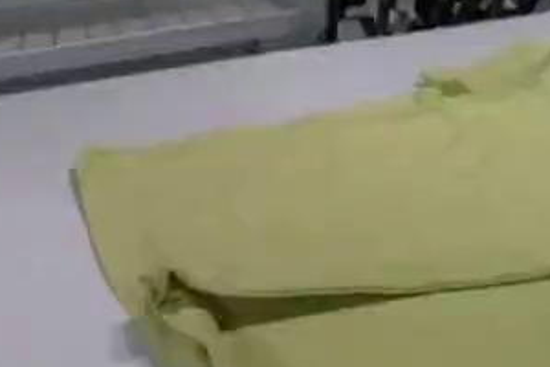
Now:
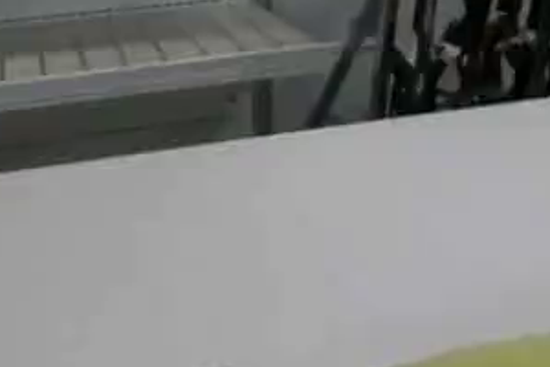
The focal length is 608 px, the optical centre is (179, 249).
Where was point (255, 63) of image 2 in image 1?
[228, 29]
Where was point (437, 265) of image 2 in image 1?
[259, 124]
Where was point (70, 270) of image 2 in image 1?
[35, 138]
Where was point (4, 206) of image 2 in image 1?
[1, 111]
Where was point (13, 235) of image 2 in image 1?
[4, 124]
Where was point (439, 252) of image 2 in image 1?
[265, 118]
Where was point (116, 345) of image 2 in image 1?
[52, 166]
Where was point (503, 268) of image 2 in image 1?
[299, 123]
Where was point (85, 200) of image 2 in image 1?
[54, 106]
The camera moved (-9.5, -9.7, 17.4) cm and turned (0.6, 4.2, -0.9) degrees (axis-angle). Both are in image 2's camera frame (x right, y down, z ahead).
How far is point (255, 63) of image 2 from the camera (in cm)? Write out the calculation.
Same point in image 1: (228, 29)
Lens distortion: small
Without the rotation = (228, 29) rotated by (-0.6, -4.2, 0.9) degrees = (187, 37)
Shift in x = 187 - 255 = -68 px
Pixels from centre = 187 - 179 = 8 px
Depth = (focal length * move right - pixels from centre * move ahead) / shift = (608 * (-9.5) - 8 * 17.4) / (-68) = (-5776 - 139.2) / (-68) = -5915.2 / (-68) = 87.0 cm
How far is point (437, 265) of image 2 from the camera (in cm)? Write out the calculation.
Same point in image 1: (259, 124)
Lens distortion: small
Without the rotation = (259, 124) rotated by (-0.6, -4.2, 0.9) degrees = (216, 132)
Shift in x = 216 - 437 = -221 px
Pixels from centre = 216 - 179 = 37 px
Depth = (focal length * move right - pixels from centre * move ahead) / shift = (608 * (-9.5) - 37 * 17.4) / (-221) = (-5776 - 643.8) / (-221) = -6419.8 / (-221) = 29.0 cm
